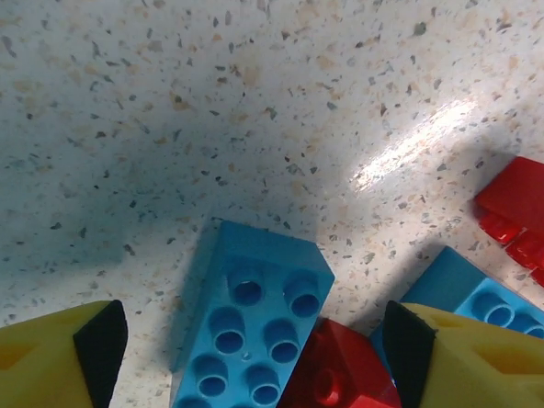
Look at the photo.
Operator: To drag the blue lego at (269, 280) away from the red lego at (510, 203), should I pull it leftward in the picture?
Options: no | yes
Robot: yes
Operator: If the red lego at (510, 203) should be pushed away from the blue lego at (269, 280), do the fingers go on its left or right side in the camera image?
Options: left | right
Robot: left
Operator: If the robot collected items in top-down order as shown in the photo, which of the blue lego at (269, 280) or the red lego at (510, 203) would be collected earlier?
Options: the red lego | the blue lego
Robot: the red lego
